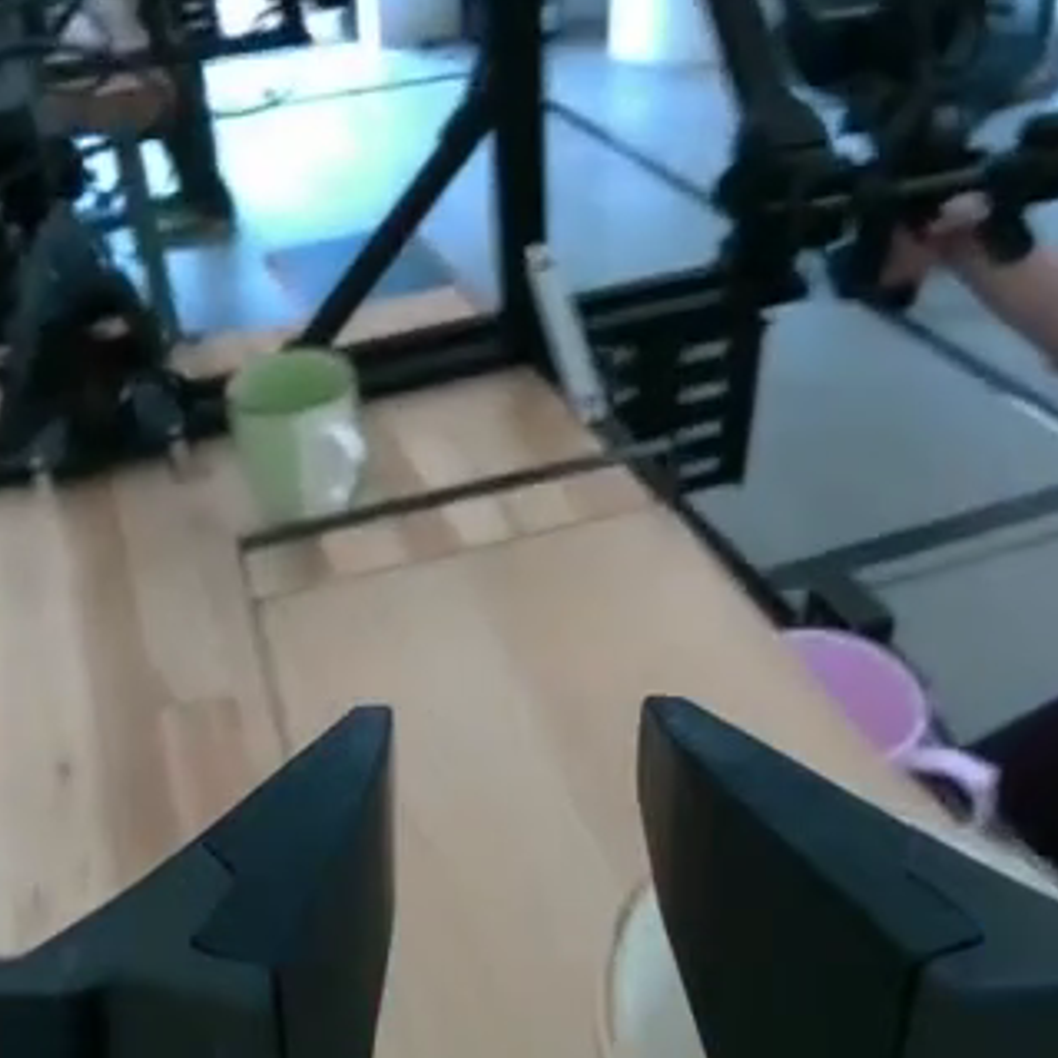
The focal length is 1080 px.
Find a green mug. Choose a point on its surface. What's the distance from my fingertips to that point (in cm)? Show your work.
Where the fingertips would meet: pixel (512, 749), depth ≈ 11.0 cm
Green mug: pixel (296, 429), depth ≈ 70.1 cm
Forward = object depth − fingertip depth = 70.1 − 11.0 = 59.1 cm
Right of the fingertips ≈ -8.5 cm
Down from the fingertips ≈ -10.5 cm
Total distance = √(forward² + right² + down²) = √(59.1² + (-8.5)² + (-10.5)²) = 60.6 cm
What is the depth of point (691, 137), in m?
3.891
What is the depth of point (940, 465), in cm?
220.2
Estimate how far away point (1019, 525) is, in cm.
204.4
